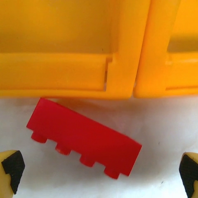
* **the red lego near x=81, y=140 distance along gripper axis:** 8 mm
* **the red lego near x=81, y=140 horizontal offset from tool tip:** 12 mm left
* **the orange container near x=44, y=76 left or right of hand:** left
* **Aim at the orange container near x=44, y=76 image vertical direction:** up
* **the orange container near x=44, y=76 offset from the gripper tips along pointing direction:** 14 mm
